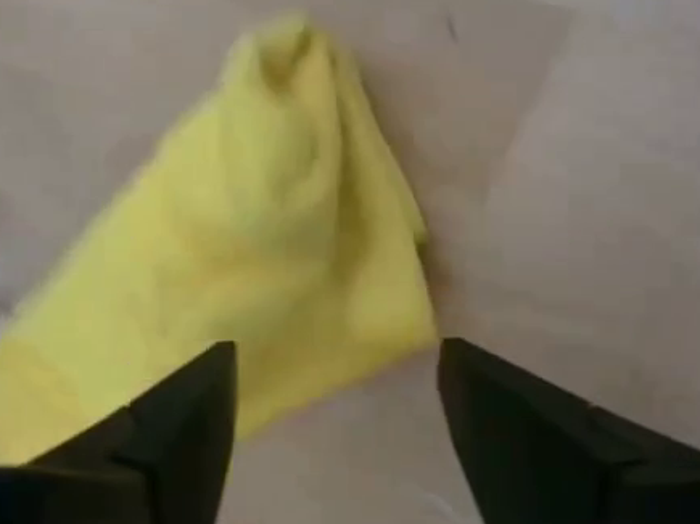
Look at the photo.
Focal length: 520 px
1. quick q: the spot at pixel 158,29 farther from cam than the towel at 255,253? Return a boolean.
true
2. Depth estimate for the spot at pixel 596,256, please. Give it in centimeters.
approx. 13 centimeters
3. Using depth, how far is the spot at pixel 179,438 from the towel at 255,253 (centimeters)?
approx. 8 centimeters
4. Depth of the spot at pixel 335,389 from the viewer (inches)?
approx. 6 inches
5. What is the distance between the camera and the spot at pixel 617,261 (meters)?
approx. 0.13 meters
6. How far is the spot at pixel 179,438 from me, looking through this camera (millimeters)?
approx. 64 millimeters
